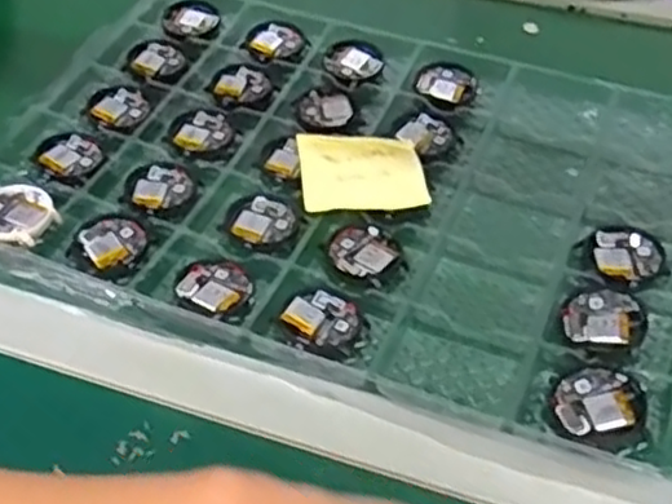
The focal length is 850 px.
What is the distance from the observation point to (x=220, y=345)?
0.446 m

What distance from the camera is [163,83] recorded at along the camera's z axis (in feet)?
1.979

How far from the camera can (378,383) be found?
434 mm

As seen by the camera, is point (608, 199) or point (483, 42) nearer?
point (608, 199)

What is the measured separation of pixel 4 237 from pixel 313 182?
0.620ft

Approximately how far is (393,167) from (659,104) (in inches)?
7.82

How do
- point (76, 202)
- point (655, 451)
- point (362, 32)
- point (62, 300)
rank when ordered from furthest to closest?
point (362, 32), point (76, 202), point (62, 300), point (655, 451)

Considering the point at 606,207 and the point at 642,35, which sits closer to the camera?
the point at 606,207

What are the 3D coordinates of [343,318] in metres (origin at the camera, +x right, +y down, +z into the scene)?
(0.004, 0.036, 0.460)

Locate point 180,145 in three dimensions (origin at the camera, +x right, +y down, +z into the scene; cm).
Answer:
(-10.5, -7.1, 56.4)

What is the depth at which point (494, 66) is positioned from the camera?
612 millimetres

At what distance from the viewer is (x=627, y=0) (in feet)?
2.278

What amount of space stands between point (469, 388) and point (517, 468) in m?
0.050

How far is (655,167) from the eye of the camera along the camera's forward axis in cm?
56.4

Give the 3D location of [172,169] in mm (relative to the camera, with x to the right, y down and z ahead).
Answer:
(-106, -53, 544)

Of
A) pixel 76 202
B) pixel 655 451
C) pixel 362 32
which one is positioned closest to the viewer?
pixel 655 451

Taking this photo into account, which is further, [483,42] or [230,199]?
[483,42]

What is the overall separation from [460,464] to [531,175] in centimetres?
22.4

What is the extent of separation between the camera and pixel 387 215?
20.36 inches

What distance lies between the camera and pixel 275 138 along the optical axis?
56.5 centimetres

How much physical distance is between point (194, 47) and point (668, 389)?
403mm

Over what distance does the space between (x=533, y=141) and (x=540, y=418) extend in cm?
21.8

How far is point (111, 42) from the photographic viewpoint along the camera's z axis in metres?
0.625
